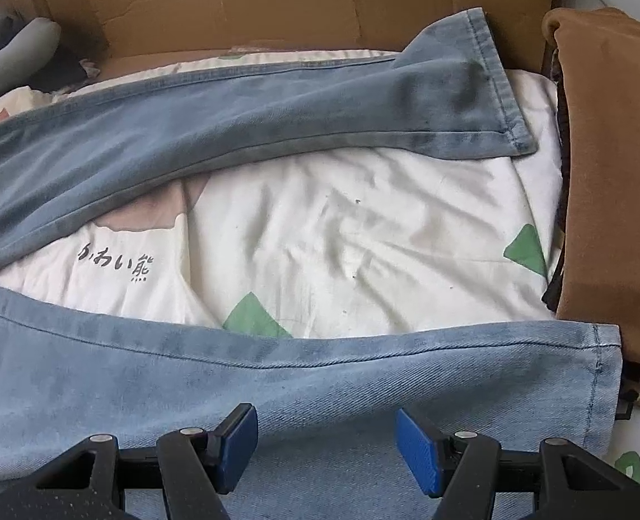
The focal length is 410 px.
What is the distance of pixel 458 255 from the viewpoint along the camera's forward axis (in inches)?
11.59

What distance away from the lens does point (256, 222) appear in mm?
342

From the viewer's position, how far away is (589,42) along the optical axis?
24.3cm

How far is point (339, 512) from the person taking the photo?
0.682 ft

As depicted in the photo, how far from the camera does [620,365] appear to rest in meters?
0.188

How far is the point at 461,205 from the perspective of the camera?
0.322 metres

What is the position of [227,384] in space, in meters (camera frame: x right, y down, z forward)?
(-0.060, 0.078, 0.257)

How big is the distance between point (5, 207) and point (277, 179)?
1.135 ft

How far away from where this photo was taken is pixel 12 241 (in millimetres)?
389

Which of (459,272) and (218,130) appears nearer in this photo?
(459,272)

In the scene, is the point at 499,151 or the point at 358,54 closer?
the point at 499,151

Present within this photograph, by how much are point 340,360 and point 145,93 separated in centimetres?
45.5

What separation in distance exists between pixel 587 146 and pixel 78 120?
0.579 m

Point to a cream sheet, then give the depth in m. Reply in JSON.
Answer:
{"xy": [339, 225], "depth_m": 0.329}

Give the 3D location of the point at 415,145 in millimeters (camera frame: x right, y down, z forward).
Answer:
(84, -104, 363)

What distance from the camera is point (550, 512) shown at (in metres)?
0.054

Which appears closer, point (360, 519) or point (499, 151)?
point (360, 519)

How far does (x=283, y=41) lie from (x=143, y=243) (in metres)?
0.376
